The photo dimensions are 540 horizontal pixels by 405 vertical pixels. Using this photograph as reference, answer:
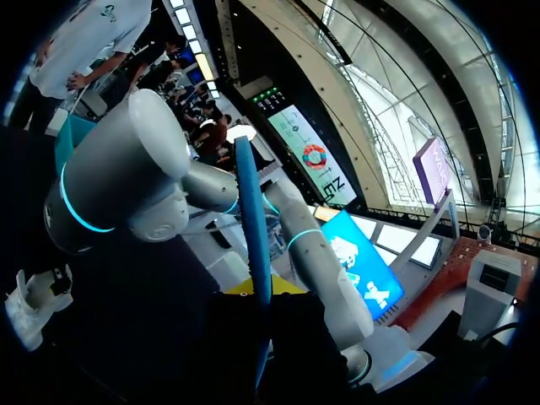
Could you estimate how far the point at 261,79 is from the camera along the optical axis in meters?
6.199

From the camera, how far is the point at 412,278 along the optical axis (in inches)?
69.83

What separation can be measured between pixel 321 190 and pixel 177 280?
6789 millimetres

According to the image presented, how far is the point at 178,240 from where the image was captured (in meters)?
0.886

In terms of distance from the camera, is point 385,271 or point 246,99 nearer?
point 385,271

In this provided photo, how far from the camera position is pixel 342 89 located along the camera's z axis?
491.3cm

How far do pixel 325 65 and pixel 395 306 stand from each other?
687.6 centimetres

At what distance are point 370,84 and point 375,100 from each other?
1.916ft

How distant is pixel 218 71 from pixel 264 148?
15.276 ft

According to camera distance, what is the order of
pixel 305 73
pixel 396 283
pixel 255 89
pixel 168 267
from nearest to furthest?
pixel 168 267 < pixel 396 283 < pixel 305 73 < pixel 255 89

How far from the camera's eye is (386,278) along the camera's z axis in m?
1.228

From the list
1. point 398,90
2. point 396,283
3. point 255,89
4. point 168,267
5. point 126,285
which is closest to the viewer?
point 126,285

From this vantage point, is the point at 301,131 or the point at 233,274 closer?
the point at 233,274

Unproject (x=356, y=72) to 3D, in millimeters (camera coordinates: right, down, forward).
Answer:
(2976, -4537, 4198)

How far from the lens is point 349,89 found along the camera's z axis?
189.99 inches

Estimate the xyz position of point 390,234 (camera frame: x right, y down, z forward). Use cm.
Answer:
(247.2, 57.9, 298.2)

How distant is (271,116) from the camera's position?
6682 mm

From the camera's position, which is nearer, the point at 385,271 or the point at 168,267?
the point at 168,267

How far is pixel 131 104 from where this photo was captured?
82 millimetres

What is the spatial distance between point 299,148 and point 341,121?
6.786 ft

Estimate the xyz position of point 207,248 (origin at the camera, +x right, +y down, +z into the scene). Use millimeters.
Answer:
(-1042, 726, 2904)

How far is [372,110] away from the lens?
176.48 inches

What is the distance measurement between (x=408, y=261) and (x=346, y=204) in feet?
15.566
